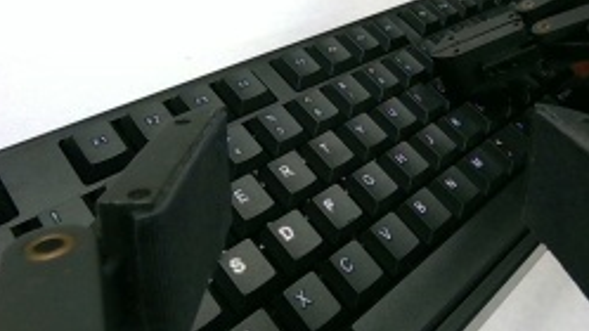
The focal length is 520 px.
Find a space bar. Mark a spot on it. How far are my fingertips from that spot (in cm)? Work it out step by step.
Where the fingertips would meet: pixel (381, 138), depth ≈ 11.4 cm
Space bar: pixel (391, 327), depth ≈ 15.0 cm
Ahead = object depth - fingertip depth = 15.0 - 11.4 = 3.6 cm
Right of the fingertips ≈ 0.6 cm
Down from the fingertips ≈ 5.8 cm
Total distance = sqrt(ahead^2 + right^2 + down^2) = sqrt(3.6^2 + 0.6^2 + 5.8^2) = 6.9 cm
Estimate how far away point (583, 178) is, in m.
0.084
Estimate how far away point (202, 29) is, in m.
0.247
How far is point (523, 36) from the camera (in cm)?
21.7
